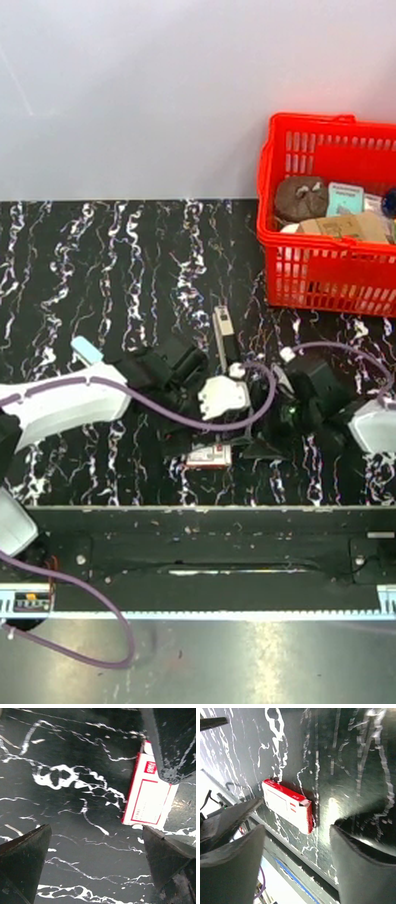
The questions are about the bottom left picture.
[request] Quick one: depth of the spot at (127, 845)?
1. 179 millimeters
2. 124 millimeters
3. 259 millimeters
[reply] 1
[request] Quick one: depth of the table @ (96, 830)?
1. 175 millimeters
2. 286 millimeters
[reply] 1
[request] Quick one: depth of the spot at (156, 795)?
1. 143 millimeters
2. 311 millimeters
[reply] 1
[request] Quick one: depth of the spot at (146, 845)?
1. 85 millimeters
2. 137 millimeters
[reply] 2
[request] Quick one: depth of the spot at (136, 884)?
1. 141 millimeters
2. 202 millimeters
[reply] 2
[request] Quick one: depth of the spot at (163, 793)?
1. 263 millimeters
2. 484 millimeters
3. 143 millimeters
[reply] 3
